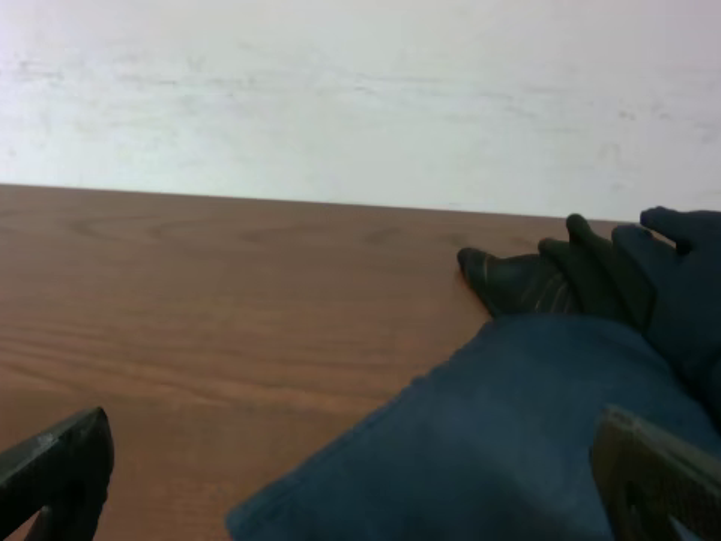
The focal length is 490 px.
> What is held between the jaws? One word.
Nothing
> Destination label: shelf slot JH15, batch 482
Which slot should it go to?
Shelf slot JH15
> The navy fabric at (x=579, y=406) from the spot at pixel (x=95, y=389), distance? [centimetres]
31.4 cm
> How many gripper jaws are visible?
Two jaws
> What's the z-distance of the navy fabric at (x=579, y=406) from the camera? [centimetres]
30.4 cm
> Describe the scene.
A dark blue piece of fabric lies on a brown wood-grain surface, with dark, bunched-up shapes at the right. A pale, lightly marked surface fills the background. Dark gripper parts show at the lower left and lower right corners.
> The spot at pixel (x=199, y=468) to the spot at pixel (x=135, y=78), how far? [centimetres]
45.4 cm
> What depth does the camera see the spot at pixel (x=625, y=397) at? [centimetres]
30.3 cm
